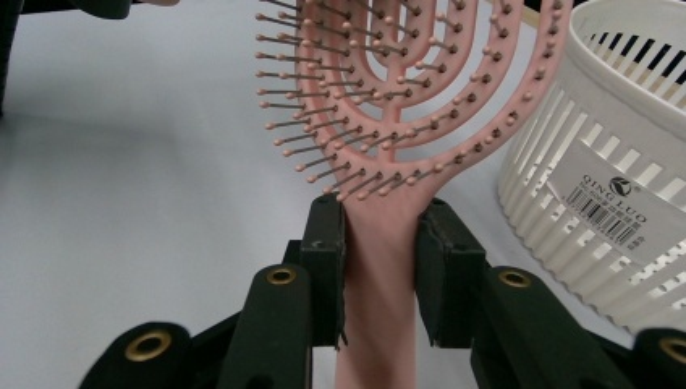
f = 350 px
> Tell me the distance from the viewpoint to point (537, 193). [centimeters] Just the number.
17.3
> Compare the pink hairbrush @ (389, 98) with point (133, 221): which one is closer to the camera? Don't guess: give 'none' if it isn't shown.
pink hairbrush @ (389, 98)
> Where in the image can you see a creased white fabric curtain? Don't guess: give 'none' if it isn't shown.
none
